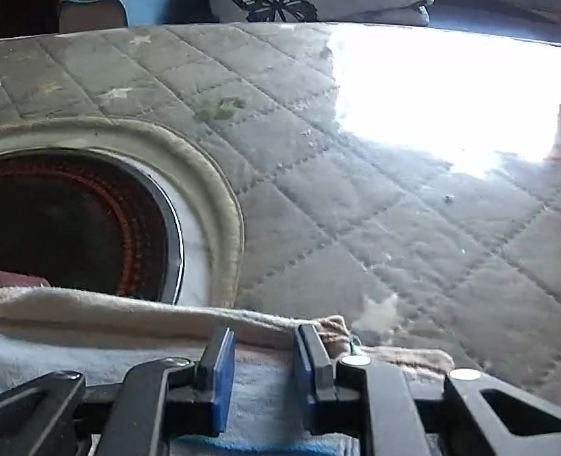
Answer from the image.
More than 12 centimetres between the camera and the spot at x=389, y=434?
no
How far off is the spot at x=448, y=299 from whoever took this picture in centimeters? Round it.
20
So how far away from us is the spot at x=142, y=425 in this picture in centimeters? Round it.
7
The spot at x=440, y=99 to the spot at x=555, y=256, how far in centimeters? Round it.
15
